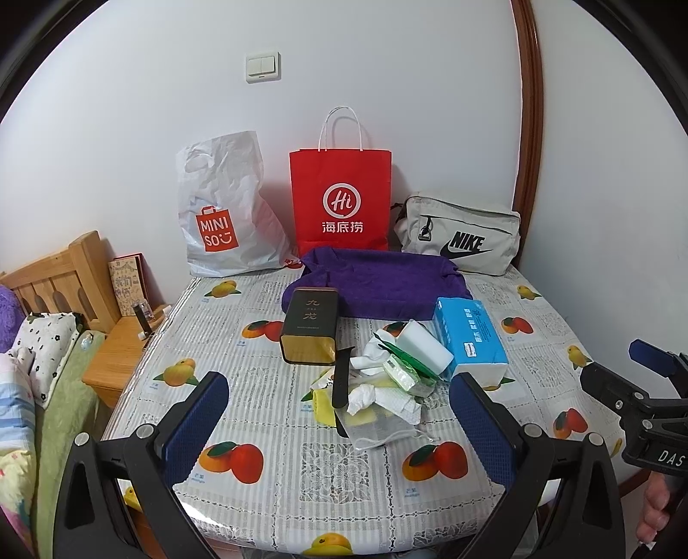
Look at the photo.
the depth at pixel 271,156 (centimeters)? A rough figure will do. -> 61 centimeters
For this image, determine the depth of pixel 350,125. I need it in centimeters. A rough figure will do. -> 58 centimeters
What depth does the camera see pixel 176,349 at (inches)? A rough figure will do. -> 16 inches
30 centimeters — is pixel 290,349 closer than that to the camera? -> no
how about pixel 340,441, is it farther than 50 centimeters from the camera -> no
